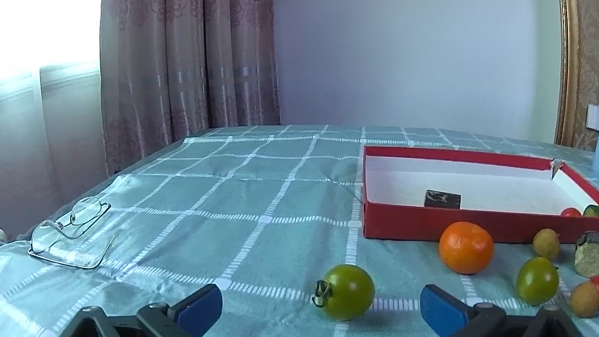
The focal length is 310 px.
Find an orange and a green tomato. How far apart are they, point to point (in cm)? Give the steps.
Orange: at (464, 246), depth ≈ 20.6 cm
Green tomato: at (345, 293), depth ≈ 17.1 cm
Gap in the image plane ≈ 9.3 cm
Depth gap = 20.6 - 17.1 = 3.5 cm
Straight-line distance = √(gap in the image plane² + depth gap²) = √(9.3² + 3.5²) = 9.9 cm
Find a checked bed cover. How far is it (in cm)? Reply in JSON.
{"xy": [255, 210], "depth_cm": 31.7}
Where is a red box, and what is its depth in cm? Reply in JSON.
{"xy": [512, 195], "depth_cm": 33.9}
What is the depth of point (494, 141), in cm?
62.3
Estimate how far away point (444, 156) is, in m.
0.40
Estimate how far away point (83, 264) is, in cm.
21.8
